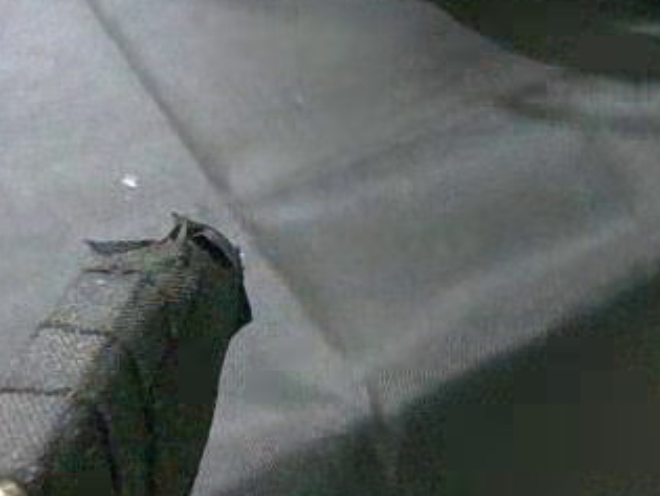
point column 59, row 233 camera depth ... 227 millimeters
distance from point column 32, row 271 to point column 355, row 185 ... 86 millimeters
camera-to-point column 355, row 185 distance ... 245 millimeters
